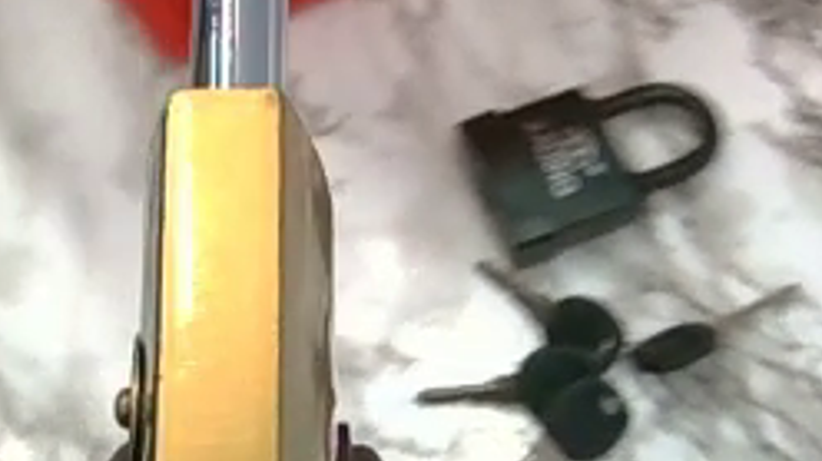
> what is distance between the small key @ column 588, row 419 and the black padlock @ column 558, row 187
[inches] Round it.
3 inches.
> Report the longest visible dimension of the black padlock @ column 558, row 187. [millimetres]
90 millimetres.
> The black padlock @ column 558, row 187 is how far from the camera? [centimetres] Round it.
45 centimetres.
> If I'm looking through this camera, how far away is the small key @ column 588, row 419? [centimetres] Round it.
42 centimetres.
